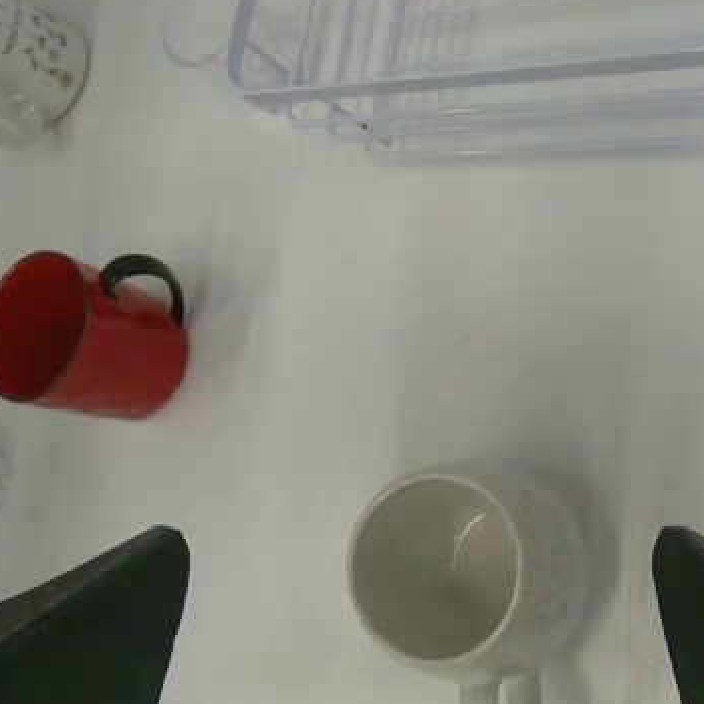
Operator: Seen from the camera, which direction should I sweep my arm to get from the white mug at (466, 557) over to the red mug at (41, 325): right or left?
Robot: Left.
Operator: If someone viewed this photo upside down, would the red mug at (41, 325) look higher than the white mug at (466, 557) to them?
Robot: No.
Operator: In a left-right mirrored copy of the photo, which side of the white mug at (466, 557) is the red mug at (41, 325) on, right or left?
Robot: Right.
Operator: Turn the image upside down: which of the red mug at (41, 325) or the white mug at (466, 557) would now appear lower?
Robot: The red mug.
